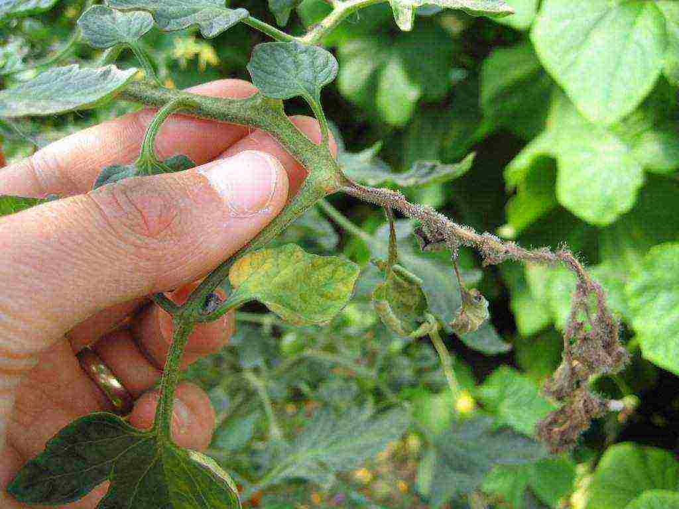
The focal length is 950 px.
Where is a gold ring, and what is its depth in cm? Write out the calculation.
Position in the image: (106, 382)
Edge pixels: (81, 350), (130, 412)
Apparent size = √((130 - 81)² + (412 - 350)²) = 79 px
True size ≈ 1.9 cm
Distance = focal length · true size / apparent size = 950 · 1.9 / 79 = 22.8 cm
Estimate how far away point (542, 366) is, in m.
0.29
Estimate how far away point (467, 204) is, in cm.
31.5
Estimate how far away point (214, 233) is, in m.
0.17
